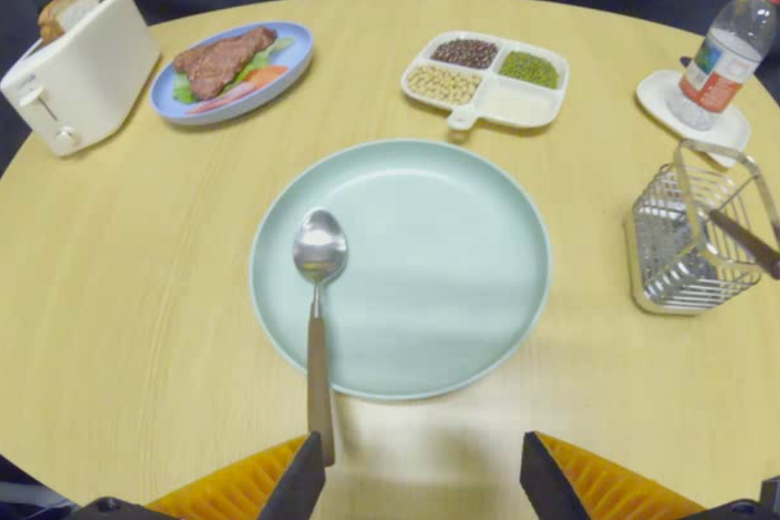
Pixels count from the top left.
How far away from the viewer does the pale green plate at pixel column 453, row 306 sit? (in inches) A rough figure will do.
11 in
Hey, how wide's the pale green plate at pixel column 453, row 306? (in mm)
205 mm
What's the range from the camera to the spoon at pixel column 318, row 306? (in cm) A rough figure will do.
25 cm
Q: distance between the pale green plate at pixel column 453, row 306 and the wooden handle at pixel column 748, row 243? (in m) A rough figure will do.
0.20 m
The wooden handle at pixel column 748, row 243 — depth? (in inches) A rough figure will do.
8 in
